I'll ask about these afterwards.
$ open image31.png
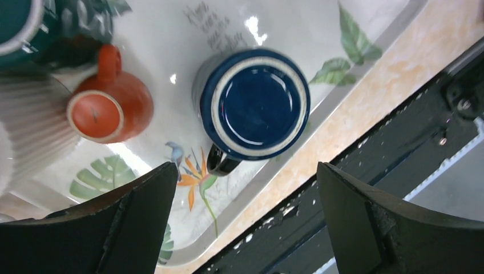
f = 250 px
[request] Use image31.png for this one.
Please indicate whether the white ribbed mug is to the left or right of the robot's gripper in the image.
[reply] Left
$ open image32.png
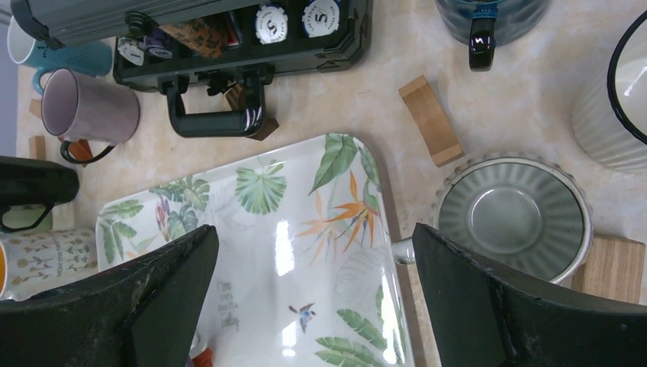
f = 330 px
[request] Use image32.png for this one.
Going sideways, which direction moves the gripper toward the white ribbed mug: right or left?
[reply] Right
